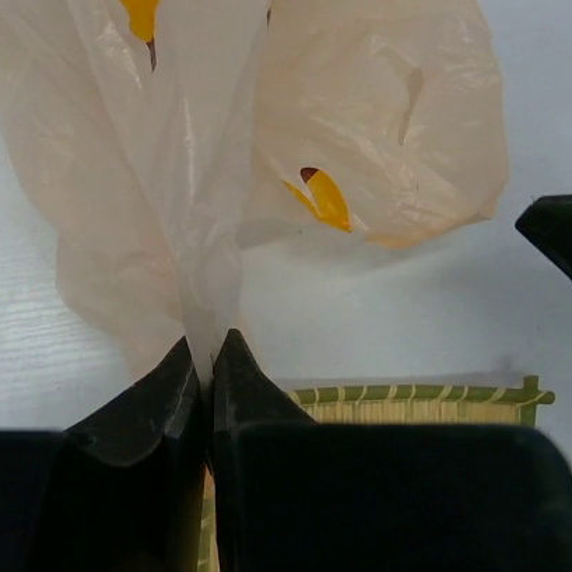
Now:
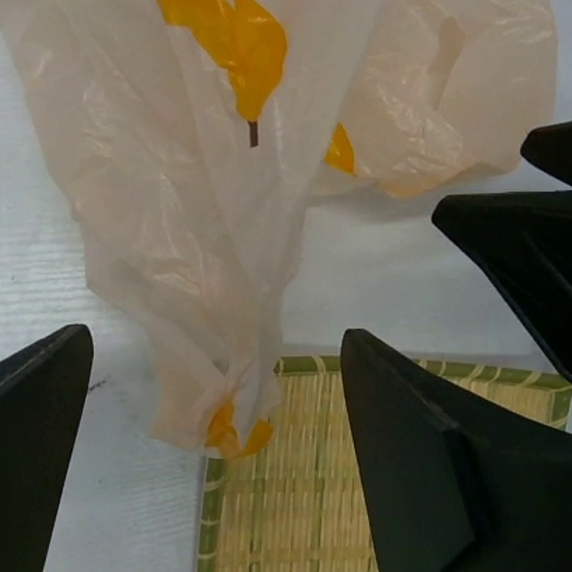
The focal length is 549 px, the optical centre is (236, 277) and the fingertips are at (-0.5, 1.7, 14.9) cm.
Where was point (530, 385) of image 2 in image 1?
[497, 401]
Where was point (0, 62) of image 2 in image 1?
out of view
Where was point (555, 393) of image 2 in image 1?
[521, 407]
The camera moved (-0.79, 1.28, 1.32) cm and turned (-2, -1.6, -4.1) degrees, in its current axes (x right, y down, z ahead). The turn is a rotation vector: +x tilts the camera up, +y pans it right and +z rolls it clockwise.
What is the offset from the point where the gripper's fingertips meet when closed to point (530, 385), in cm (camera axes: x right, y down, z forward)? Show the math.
Same point in image 1: (497, 401)
Lens distortion: small
With the camera's turn undone = (497, 401) rotated by (2, 1.6, 4.1) degrees = (505, 401)
Shift in x = 505 − 530 = -25 px
Pixels from centre = 505 − 236 = 269 px
Depth = (focal length × move right − pixels from centre × move ahead) ÷ shift = (549 × (-0.79) − 269 × 1.32) ÷ (-25) = (-433.71 − 355.08) ÷ (-25) = -788.79 ÷ (-25) = 31.6 cm
Right of the camera ≈ 17.2 cm
Down from the camera ≈ 6.3 cm
From the fingertips = (right, down, depth) − fingertips = (17.2, 6.3, 31.6) − (-0.5, 1.7, 14.9) = (17.7, 4.6, 16.7) cm
Is that point where the fingertips would close? no
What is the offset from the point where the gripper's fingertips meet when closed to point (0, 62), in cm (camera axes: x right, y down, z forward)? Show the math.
Same point in image 1: out of view, so can't triangulate
Depth by eye ≈ 28.0 cm
Right of the camera ≈ -12.2 cm
Down from the camera ≈ -11.1 cm
From the fingertips = (right, down, depth) − fingertips = (-12.2, -11.1, 28.0) − (-0.5, 1.7, 14.9) = (-11.7, -12.8, 13.1) cm
Is that point where the fingertips would close? no
